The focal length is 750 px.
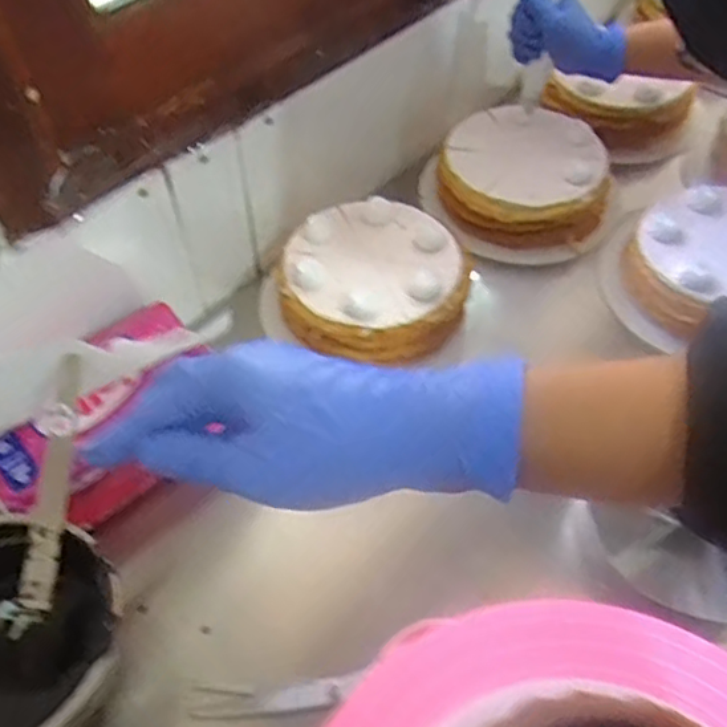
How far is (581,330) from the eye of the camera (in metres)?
0.73

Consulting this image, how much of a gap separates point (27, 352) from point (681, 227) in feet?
1.89

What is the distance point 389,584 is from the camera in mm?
562

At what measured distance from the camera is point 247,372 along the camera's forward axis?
0.27m

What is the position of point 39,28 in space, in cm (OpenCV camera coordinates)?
(-20.5, -21.2, 47.6)

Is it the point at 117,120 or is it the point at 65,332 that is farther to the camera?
the point at 65,332

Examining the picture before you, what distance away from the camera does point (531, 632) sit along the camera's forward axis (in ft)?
1.33

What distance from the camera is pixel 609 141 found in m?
0.87

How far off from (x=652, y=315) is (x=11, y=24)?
55.2 cm

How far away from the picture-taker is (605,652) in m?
0.40

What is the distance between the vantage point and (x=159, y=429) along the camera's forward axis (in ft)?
0.94

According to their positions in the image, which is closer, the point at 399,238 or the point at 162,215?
the point at 162,215

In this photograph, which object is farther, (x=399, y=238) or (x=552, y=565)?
(x=399, y=238)

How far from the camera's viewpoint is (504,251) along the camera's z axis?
78.7cm

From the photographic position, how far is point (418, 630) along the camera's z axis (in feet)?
1.70

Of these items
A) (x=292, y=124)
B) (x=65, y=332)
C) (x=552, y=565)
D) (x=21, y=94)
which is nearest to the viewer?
(x=21, y=94)

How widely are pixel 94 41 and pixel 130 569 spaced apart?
1.219 ft

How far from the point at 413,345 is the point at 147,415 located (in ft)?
1.26

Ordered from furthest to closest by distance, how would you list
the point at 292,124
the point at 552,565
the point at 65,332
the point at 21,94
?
the point at 292,124
the point at 65,332
the point at 552,565
the point at 21,94

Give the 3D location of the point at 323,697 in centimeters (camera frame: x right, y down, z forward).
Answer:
(-2.7, 22.6, 51.0)

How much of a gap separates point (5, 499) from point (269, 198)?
1.149 feet

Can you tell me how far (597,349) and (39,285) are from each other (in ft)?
1.62

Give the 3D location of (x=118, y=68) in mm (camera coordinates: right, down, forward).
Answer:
(-174, -210, 538)
